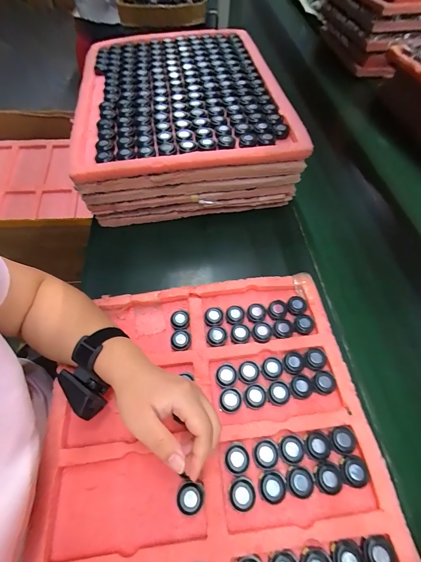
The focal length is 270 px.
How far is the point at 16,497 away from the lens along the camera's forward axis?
9.15 inches

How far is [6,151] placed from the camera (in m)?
0.83

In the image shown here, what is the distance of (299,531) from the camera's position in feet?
0.91

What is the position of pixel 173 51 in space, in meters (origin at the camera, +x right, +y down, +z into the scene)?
(-0.087, -0.543, 0.649)

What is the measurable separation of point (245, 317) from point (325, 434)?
0.18m

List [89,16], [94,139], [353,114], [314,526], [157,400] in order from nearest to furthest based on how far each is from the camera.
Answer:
[157,400]
[314,526]
[94,139]
[353,114]
[89,16]

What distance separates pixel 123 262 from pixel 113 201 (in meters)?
0.15

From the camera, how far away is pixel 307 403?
0.35 m

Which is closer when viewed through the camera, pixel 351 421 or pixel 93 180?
pixel 351 421

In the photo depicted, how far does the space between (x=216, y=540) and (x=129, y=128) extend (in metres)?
0.57

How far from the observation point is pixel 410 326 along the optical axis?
0.48 metres

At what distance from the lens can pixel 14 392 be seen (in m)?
0.27

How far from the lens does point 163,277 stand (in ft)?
1.97

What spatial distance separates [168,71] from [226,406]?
2.177 ft

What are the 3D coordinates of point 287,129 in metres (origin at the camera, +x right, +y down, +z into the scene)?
(0.129, -0.252, 0.457)

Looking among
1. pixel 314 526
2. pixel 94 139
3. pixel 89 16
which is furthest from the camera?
pixel 89 16

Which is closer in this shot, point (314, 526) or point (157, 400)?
point (157, 400)

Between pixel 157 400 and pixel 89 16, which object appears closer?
pixel 157 400

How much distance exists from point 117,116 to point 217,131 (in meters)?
0.19

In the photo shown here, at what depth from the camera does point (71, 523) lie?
29.3cm

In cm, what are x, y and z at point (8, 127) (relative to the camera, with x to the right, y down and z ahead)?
(-62.5, -47.3, 84.4)

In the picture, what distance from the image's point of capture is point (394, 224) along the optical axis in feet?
1.92

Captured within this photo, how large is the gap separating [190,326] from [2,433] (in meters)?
0.23
